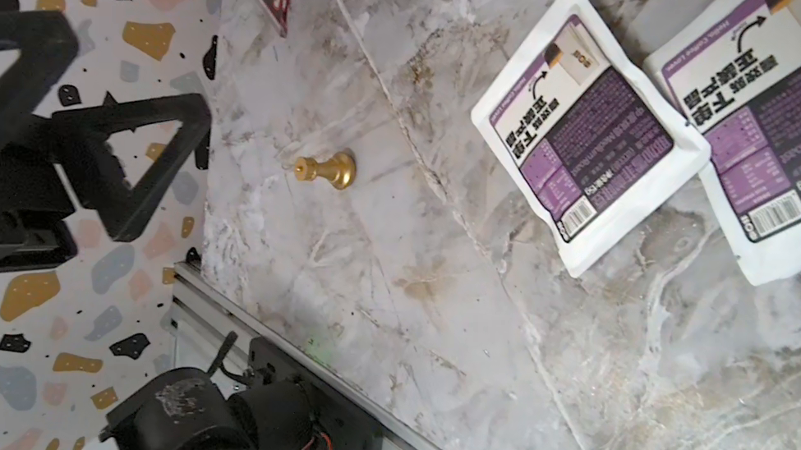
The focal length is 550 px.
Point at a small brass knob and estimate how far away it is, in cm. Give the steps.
Location: (337, 169)
Edge pixels: (296, 177), (356, 168)
Size in the image = √((356 - 296)² + (177 - 168)²) = 61 px
Physical size ≈ 4.9 cm
Depth = focal length × physical size / size in the image = 550 × 4.9 / 61 = 44.2 cm
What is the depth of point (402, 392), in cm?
42.4
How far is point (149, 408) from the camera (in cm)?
39.7
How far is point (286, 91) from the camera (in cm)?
52.4
